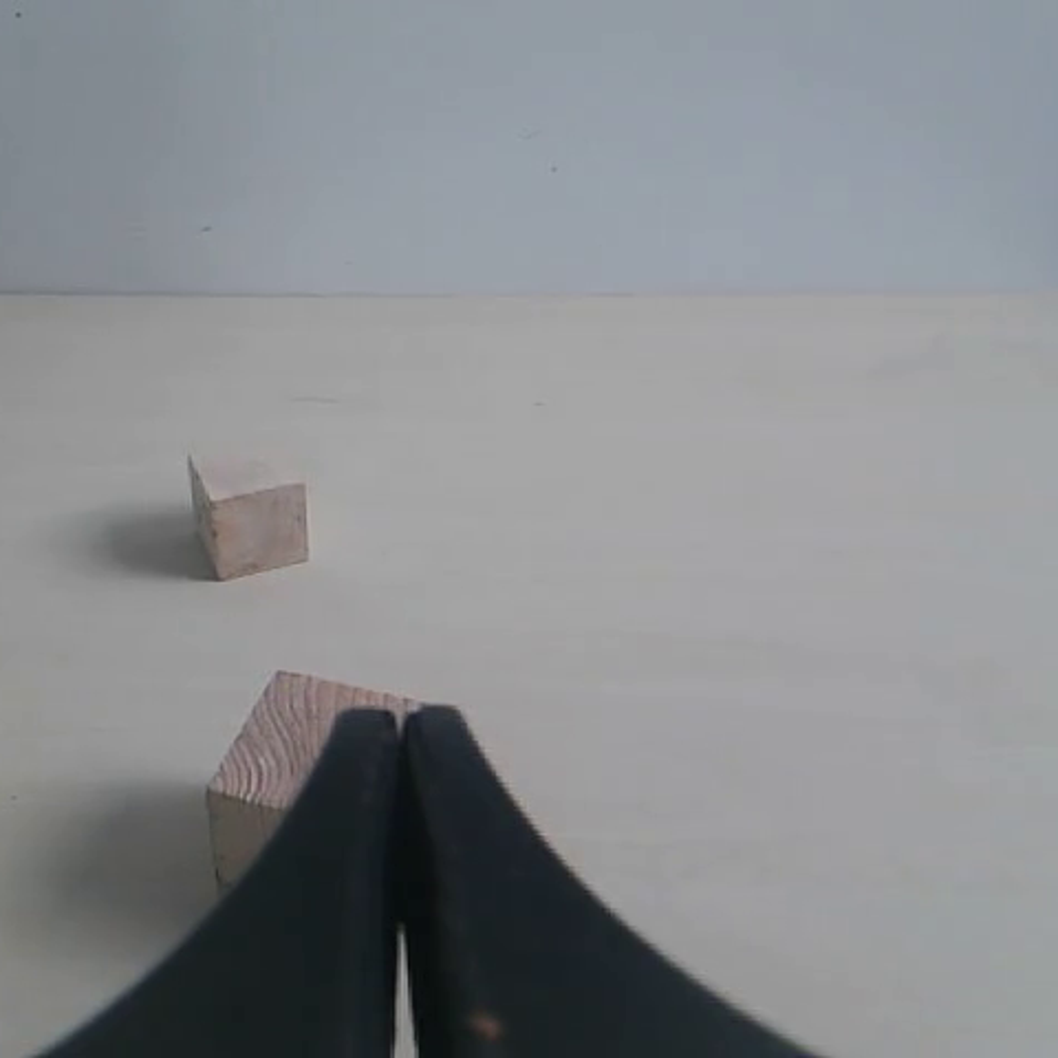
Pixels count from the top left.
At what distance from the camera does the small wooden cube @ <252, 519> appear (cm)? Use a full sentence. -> Relative to the camera, the small wooden cube @ <252, 519> sits at a depth of 42.5 centimetres.
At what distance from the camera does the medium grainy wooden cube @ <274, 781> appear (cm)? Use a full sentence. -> Relative to the camera, the medium grainy wooden cube @ <274, 781> sits at a depth of 28.4 centimetres.
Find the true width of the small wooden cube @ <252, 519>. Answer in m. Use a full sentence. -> The width across the small wooden cube @ <252, 519> works out to 0.045 metres.
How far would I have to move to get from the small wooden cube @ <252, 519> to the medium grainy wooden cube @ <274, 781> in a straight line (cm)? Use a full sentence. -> Between the small wooden cube @ <252, 519> and the medium grainy wooden cube @ <274, 781>, the distance is 15.7 centimetres.
